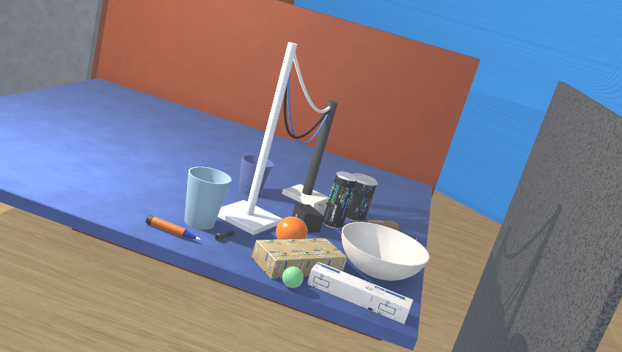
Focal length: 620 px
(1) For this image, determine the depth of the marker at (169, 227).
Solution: about 1.24 metres
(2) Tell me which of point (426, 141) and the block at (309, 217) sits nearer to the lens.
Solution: the block at (309, 217)
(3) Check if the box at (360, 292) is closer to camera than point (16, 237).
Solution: yes
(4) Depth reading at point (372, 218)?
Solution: about 1.65 metres
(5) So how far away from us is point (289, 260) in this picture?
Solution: about 1.19 metres
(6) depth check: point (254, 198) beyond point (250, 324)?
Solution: no
